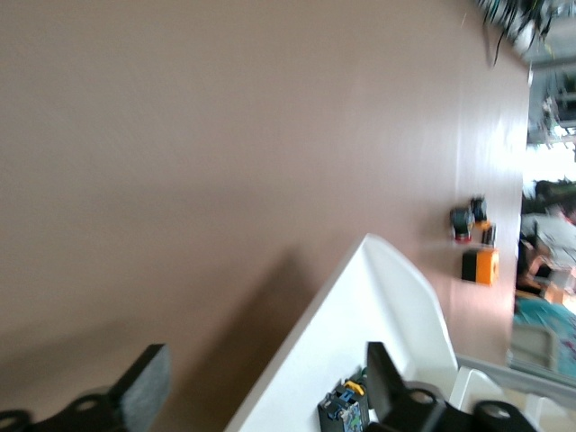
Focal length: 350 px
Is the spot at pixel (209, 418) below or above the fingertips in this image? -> In the image, the spot at pixel (209, 418) is below the fingertips.
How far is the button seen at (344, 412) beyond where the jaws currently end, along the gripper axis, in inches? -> 6.7 in along the approach axis.
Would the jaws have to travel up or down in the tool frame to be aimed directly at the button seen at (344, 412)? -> You'd move down.
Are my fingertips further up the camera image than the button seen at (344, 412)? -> Yes.
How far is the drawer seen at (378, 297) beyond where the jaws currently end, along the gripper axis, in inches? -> 10.2 in along the approach axis.
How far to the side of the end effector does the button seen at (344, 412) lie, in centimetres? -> Probably 6.3 cm to the right.
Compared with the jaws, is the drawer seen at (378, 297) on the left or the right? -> I'm going with right.
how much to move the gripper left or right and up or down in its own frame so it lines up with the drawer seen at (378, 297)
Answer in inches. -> Shift 4.6 in to the right and 2.2 in down.
